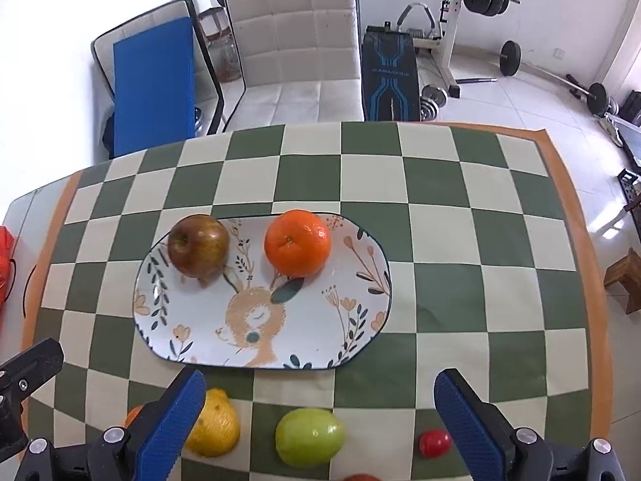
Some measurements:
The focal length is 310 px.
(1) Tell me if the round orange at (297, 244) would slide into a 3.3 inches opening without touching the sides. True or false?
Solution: true
